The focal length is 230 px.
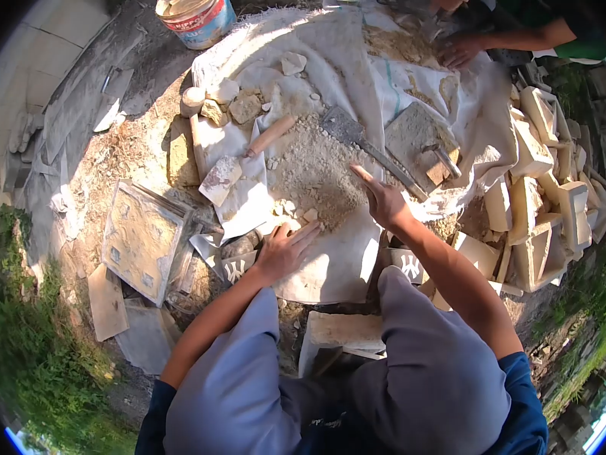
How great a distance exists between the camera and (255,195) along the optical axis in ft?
1.78

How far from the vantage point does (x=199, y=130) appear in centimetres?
51.5

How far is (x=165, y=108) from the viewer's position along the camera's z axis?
524 millimetres

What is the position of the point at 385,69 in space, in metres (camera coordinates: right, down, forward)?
(0.207, -0.404, 0.467)

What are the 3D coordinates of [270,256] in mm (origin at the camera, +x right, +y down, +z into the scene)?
(-69, 61, 490)

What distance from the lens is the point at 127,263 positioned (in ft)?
1.47

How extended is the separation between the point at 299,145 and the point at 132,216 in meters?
0.43

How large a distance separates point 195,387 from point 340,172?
1.653 ft

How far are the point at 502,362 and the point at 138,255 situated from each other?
70.7 cm

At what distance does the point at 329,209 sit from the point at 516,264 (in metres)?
0.66

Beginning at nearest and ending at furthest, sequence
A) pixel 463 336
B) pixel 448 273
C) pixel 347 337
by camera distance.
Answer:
pixel 463 336 → pixel 448 273 → pixel 347 337

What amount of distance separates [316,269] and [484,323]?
1.285 feet

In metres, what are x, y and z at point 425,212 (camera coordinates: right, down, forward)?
(0.313, -0.039, 0.537)

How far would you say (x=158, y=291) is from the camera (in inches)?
17.96

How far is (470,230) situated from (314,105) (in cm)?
55.9

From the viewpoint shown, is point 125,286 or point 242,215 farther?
point 125,286

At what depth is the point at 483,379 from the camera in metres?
0.11

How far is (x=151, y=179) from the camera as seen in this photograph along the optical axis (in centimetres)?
54.7

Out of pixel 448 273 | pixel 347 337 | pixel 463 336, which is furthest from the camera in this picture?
pixel 347 337

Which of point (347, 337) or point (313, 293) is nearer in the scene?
point (347, 337)

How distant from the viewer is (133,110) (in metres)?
0.52

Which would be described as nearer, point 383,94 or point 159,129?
point 383,94

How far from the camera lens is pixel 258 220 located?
1.785ft
